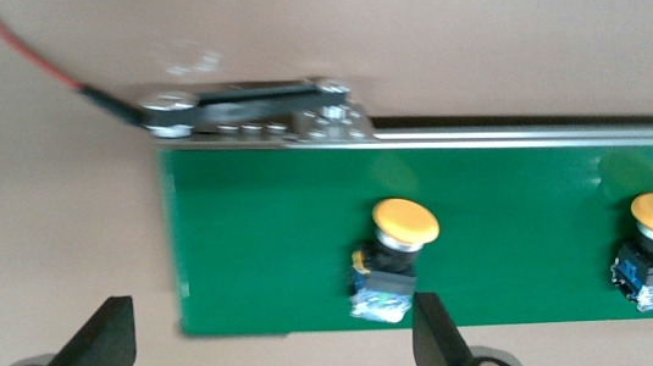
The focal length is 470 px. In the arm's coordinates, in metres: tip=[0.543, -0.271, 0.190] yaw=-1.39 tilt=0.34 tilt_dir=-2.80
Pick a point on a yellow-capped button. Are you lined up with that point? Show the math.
Yellow-capped button: at (402, 218)
Going straight down, the gripper lands at: (276, 138)
Gap right in the picture ≈ 0.076 m
Gap up in the picture ≈ -0.051 m
Picture right, in the arm's axes = (cos(yaw), sin(yaw)) = (cos(-1.39), sin(-1.39)) = (0.180, -0.984)
Picture up, in the arm's axes = (-sin(yaw), cos(yaw)) = (0.984, 0.180)
Move = gap right × picture right + gap up × picture up = 0.076 × (0.180, -0.984) + (-0.051) × (0.984, 0.180) = (-0.037, -0.084) m
Target = tip + move = (0.543, -0.271) + (-0.037, -0.084) = (0.506, -0.355) m
Distance to move = √((-0.037)² + (-0.084)²) = 0.092 m
Lined up (within 0.02 m)? 0.092 ≥ 0.02, so no
